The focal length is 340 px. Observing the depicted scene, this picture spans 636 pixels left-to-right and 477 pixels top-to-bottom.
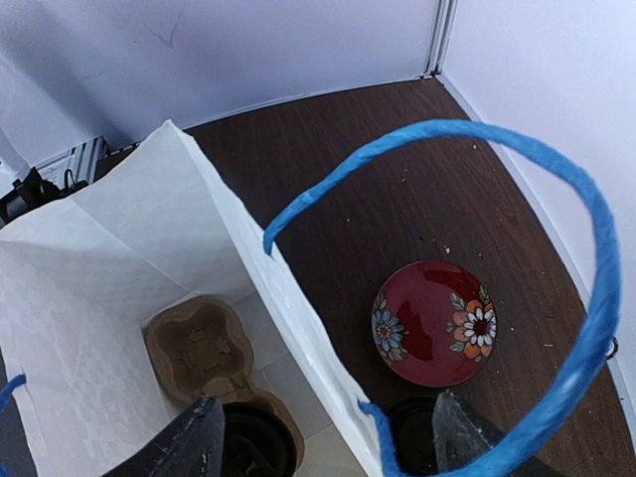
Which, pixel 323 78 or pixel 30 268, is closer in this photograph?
pixel 30 268

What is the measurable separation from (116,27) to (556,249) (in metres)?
0.775

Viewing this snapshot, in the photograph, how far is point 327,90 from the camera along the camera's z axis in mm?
654

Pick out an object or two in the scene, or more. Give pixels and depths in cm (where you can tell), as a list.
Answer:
- brown pulp carrier [194,343]: 36.4 cm
- red flowered plate [435,324]: 38.0 cm
- black-lidded cup [254,442]: 22.1 cm
- dark round lid [407,433]: 27.1 cm
- blue handle [438,133]

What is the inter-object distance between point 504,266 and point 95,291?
47.7cm

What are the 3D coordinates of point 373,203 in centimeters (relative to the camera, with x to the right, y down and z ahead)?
(7.1, -4.7, 47.2)

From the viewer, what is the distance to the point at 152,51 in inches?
18.23

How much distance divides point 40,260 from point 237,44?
0.488 meters

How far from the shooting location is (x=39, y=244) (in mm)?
166

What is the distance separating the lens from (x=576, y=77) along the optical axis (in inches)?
13.00

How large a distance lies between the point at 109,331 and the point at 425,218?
16.04 inches

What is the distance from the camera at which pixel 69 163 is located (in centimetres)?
54.3

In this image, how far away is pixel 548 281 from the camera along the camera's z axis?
40.5cm

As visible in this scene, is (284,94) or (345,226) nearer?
(345,226)

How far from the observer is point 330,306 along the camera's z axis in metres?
0.403

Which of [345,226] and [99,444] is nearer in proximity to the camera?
[99,444]

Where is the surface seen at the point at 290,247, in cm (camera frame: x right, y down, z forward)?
(-4.2, 1.5, 44.2)

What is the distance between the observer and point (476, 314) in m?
0.381
